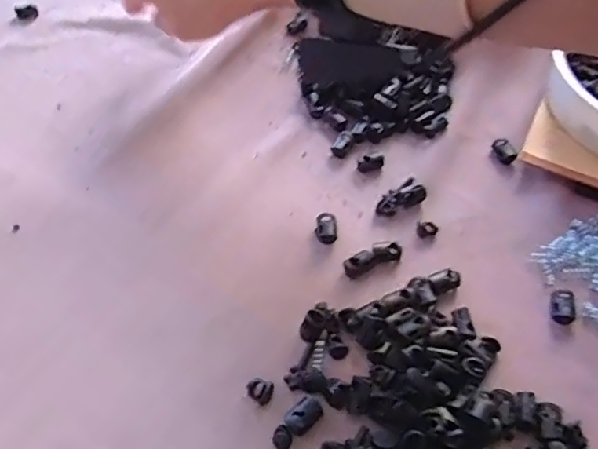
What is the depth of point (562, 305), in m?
0.329
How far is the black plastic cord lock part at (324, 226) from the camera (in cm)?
36.8
